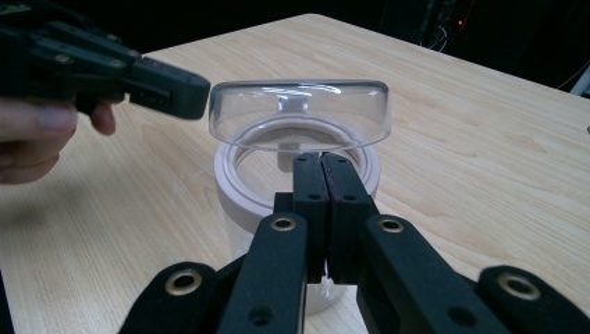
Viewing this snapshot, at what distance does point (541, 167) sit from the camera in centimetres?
28.7

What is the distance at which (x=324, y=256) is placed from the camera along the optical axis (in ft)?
0.269

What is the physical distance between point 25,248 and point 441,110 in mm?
415

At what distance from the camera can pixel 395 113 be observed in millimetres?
355

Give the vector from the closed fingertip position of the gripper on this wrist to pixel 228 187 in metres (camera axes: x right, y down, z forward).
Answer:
(-0.036, 0.002, 0.014)

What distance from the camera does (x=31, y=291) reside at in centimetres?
18.7

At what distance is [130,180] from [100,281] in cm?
9.5

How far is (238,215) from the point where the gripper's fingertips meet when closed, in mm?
35

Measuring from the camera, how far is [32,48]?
133 millimetres

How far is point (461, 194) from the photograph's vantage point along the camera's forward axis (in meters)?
0.259

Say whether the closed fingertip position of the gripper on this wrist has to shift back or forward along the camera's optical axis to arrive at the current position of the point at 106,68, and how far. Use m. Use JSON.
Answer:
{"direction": "forward", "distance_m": 0.036}

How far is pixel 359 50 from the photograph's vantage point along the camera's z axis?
500 millimetres

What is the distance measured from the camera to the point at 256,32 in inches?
22.05

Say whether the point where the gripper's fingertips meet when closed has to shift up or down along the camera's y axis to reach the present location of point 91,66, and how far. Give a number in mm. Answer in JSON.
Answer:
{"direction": "up", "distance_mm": 56}

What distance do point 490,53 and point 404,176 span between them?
1.523m

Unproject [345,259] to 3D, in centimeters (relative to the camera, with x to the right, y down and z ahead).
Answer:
(1.4, 2.4, 8.0)

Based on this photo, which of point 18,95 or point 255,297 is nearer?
point 255,297

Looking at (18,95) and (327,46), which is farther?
(327,46)

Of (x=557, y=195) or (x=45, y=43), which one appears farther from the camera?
(x=557, y=195)

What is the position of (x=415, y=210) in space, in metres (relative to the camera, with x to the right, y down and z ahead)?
(0.097, 0.035, 0.243)

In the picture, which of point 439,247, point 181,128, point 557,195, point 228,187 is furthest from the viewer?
point 181,128

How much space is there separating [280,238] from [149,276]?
0.167 m

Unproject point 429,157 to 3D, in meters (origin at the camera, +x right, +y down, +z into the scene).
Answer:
(0.131, -0.009, 0.294)

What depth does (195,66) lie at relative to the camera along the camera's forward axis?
0.443 m

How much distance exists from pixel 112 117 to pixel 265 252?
170 millimetres

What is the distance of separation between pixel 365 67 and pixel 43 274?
42.9cm

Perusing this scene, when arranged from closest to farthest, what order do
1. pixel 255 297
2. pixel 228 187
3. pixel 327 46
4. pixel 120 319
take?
pixel 255 297 → pixel 228 187 → pixel 120 319 → pixel 327 46
